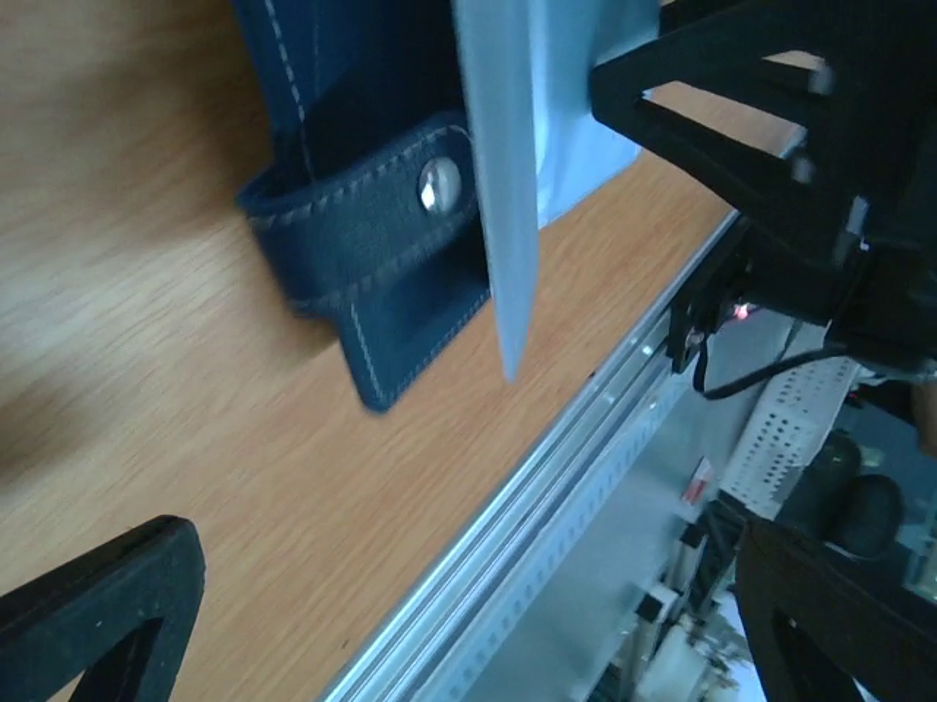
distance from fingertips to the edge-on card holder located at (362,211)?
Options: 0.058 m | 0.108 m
0.058 m
